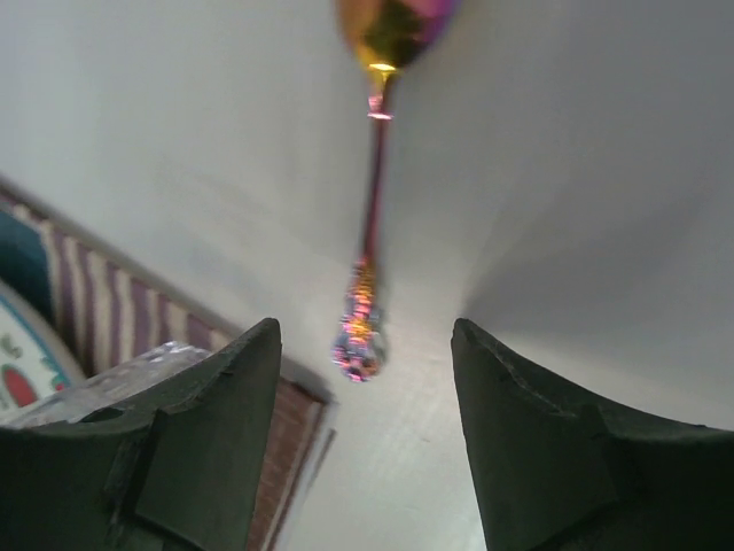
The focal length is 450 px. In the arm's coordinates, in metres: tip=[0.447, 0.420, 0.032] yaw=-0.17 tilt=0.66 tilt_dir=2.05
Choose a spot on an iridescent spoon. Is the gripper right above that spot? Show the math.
Iridescent spoon: pixel (388, 33)
Spot straight below the gripper: (384, 305)
Gap right in the image ~ 0.005 m
Gap up in the image ~ 0.087 m
Image right, in the arm's axes = (cos(yaw), sin(yaw)) = (cos(-0.17), sin(-0.17)) = (0.986, -0.169)
Image up, in the arm's axes = (-sin(yaw), cos(yaw)) = (0.169, 0.986)
Move = gap right * image right + gap up * image up = 0.005 * (0.986, -0.169) + 0.087 * (0.169, 0.986) = (0.020, 0.085) m
Target = tip + move = (0.447, 0.420) + (0.020, 0.085) = (0.467, 0.505) m
Length of the move = sqrt(0.020**2 + 0.085**2) = 0.087 m
Lined up (within 0.02 m)? 0.087 >= 0.02, so no
